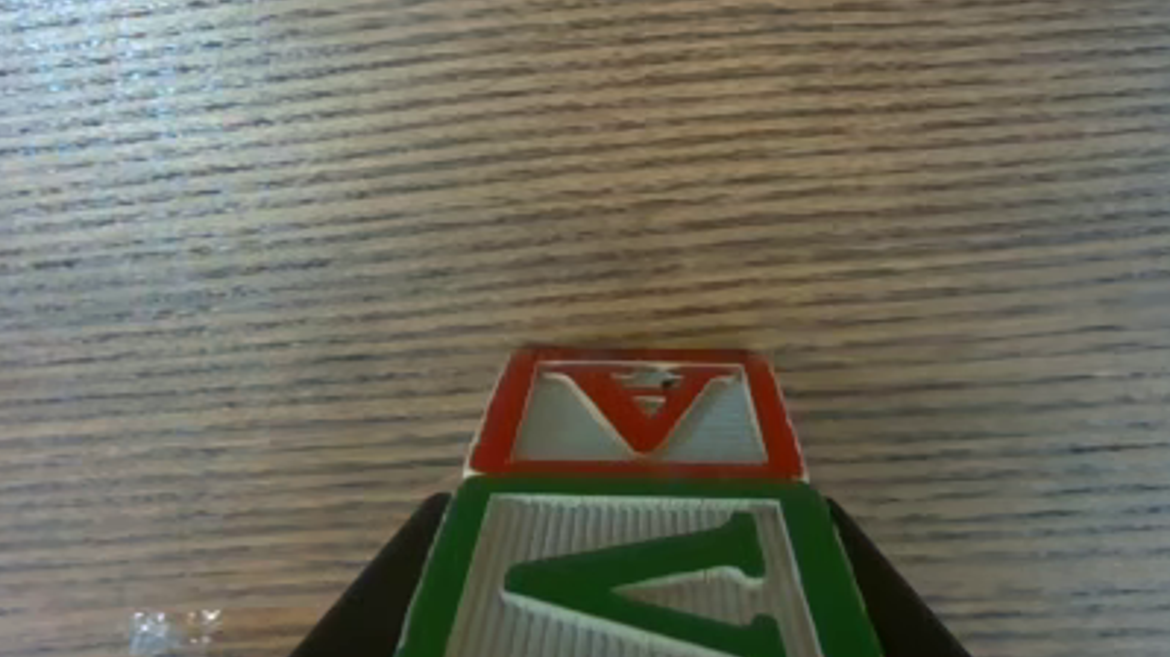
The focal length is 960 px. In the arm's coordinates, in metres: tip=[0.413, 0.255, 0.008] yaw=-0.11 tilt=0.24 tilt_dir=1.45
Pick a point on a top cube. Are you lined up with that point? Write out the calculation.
Top cube: at (675, 415)
Spot straight below the gripper: (634, 455)
Offset right in the image ≈ 0.005 m
Offset up in the image ≈ 0.014 m
Image right, in the arm's axes = (cos(yaw), sin(yaw)) = (cos(-0.11), sin(-0.11)) = (0.994, -0.110)
Image up, in the arm's axes = (-sin(yaw), cos(yaw)) = (0.110, 0.994)
Move = offset right × image right + offset up × image up = 0.005 × (0.994, -0.110) + 0.014 × (0.110, 0.994) = (0.007, 0.013) m
New position = tip + move = (0.413, 0.255) + (0.007, 0.013) = (0.420, 0.268) m
Distance to move = √(0.007² + 0.013²) = 0.015 m
Lined up (within 0.02 m)? 0.015 < 0.02, so yes
